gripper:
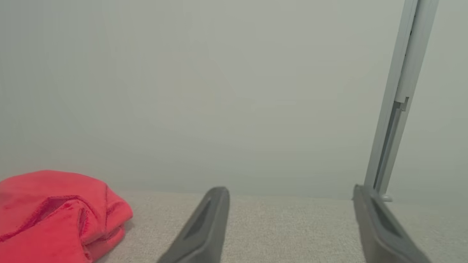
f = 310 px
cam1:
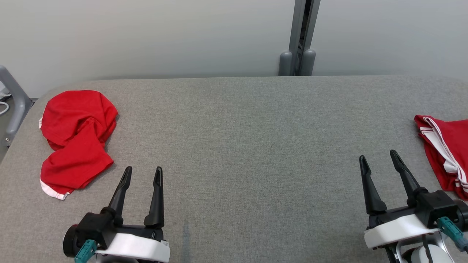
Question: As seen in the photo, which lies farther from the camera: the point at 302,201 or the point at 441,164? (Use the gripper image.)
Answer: the point at 441,164

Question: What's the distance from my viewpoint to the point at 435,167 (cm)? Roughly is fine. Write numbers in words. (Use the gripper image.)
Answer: seventy-three centimetres

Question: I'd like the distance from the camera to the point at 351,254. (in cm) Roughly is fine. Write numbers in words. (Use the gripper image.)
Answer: thirty-two centimetres

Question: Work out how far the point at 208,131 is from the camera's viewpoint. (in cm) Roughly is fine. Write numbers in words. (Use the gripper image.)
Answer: seventy-three centimetres

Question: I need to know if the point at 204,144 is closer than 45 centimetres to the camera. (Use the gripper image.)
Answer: no

